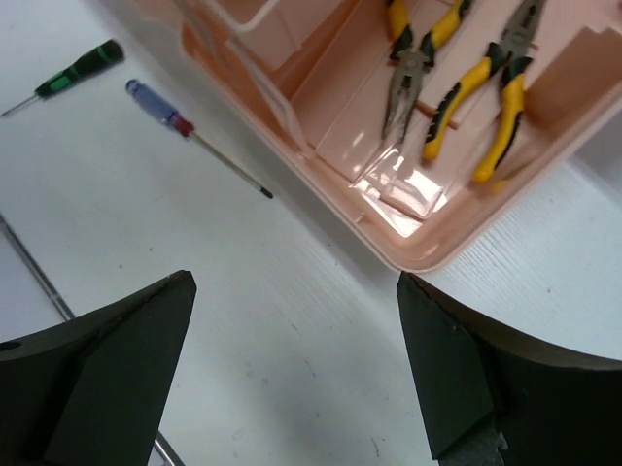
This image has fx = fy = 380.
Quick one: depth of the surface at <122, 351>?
about 9.5cm

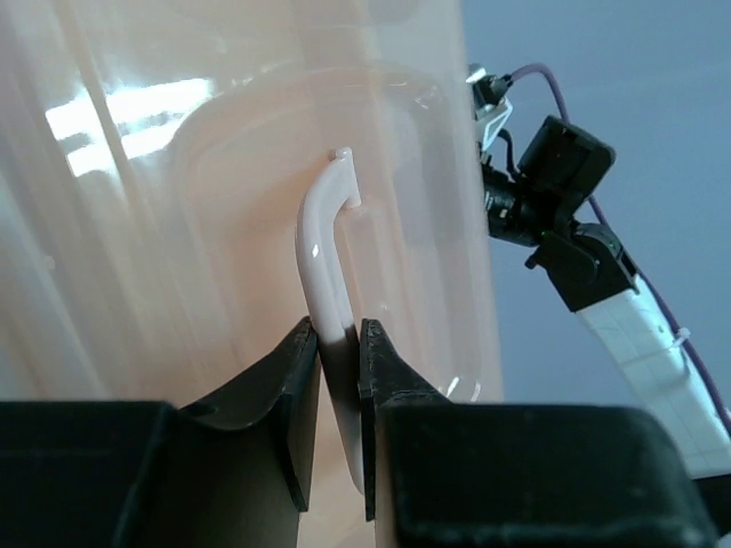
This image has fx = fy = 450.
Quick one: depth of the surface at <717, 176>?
about 52.1cm

